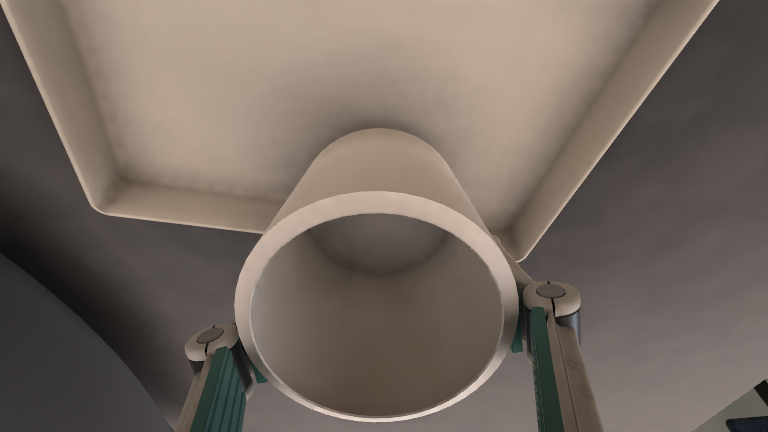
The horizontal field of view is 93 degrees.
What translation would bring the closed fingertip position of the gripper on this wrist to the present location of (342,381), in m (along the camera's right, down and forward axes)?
(-0.017, 0.034, -0.023)

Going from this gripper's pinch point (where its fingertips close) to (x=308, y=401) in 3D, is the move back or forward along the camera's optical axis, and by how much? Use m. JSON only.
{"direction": "back", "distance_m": 0.043}

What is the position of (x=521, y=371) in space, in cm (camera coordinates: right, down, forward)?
(17.0, 19.2, 45.1)

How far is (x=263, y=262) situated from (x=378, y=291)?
110mm

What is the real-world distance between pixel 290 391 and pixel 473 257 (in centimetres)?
9.3

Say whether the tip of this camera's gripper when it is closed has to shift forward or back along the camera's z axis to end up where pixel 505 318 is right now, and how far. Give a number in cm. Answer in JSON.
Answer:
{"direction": "back", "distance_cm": 5.6}

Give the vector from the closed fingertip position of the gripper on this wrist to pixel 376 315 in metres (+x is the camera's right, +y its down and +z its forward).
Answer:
(-0.004, 0.019, 0.018)

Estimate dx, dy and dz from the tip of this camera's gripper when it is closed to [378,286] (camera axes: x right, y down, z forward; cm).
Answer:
(-0.3, 0.9, 4.2)

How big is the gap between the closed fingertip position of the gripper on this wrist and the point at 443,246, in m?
0.06

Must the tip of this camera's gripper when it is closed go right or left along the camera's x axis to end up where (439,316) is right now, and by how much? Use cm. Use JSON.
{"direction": "right", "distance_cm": 2.6}

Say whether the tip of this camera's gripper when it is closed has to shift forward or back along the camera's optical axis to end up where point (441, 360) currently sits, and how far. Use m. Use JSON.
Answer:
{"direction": "back", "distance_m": 0.021}

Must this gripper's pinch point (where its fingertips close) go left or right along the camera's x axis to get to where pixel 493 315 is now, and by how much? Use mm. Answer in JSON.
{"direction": "right", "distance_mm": 40}

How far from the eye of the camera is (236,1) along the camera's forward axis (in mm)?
160

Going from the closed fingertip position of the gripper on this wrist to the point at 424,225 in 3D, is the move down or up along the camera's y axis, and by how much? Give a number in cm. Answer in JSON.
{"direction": "up", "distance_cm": 2.7}

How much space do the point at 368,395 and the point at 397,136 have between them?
114 millimetres

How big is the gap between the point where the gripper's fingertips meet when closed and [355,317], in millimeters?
28

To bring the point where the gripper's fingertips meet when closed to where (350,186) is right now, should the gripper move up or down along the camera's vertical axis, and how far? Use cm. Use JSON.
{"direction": "up", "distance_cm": 4.1}

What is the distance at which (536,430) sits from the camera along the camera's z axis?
0.62 meters

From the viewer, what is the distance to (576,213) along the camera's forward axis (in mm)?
263

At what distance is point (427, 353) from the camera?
6.14 inches
